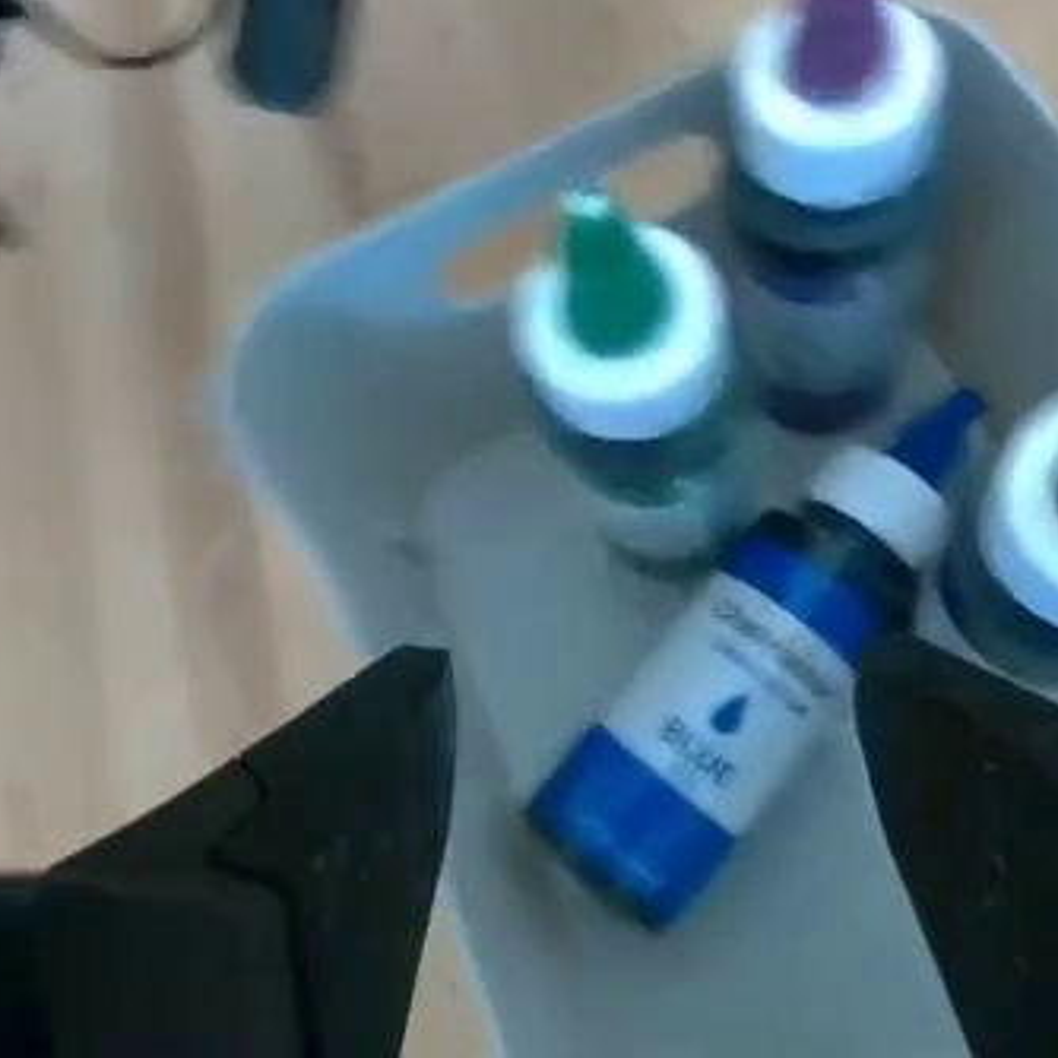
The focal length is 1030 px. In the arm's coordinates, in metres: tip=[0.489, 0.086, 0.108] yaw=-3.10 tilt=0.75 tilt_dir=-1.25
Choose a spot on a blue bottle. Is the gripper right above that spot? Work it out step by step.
Blue bottle: at (742, 704)
Spot straight below the gripper: (727, 741)
Gap right in the picture ≈ 0.003 m
Gap up in the picture ≈ 0.006 m
Picture right, in the arm's axes = (cos(yaw), sin(yaw)) = (cos(-3.10), sin(-3.10)) = (-0.999, -0.042)
Picture up, in the arm's axes = (-sin(yaw), cos(yaw)) = (0.042, -0.999)
Move = gap right × picture right + gap up × picture up = 0.003 × (-0.999, -0.042) + 0.006 × (0.042, -0.999) = (-0.003, -0.006) m
New position = tip + move = (0.489, 0.086) + (-0.003, -0.006) = (0.486, 0.080) m
Distance to move = √((-0.003)² + (-0.006)²) = 0.007 m
Lined up (within 0.02 m)? 0.007 < 0.02, so yes
